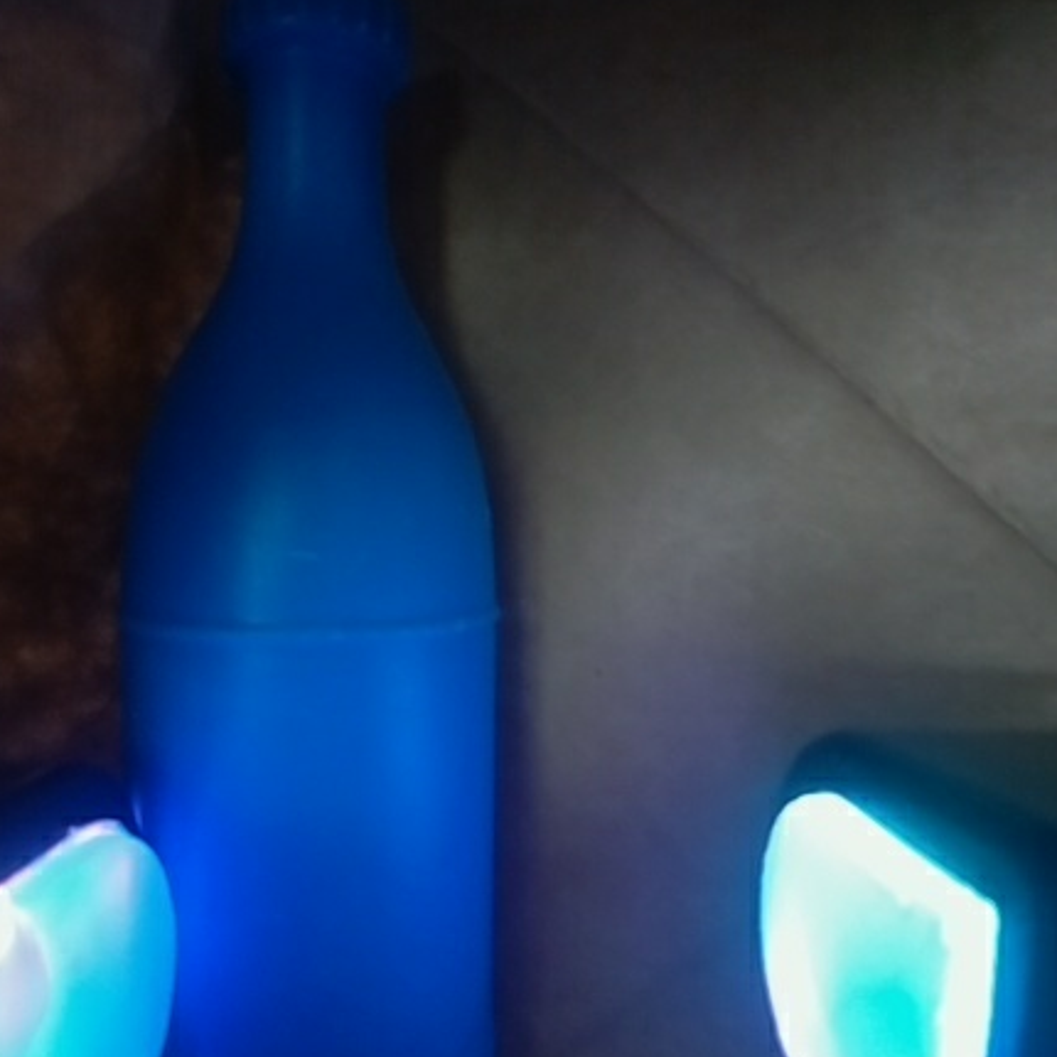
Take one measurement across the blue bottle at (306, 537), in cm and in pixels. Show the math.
Real span ≈ 3.3 cm
Endpoints: (129, 537), (490, 537)
Apparent span = 490 − 129 = 361 px
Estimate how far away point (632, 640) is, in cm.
7.6
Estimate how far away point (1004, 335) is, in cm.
6.3
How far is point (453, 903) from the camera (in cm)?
7.1
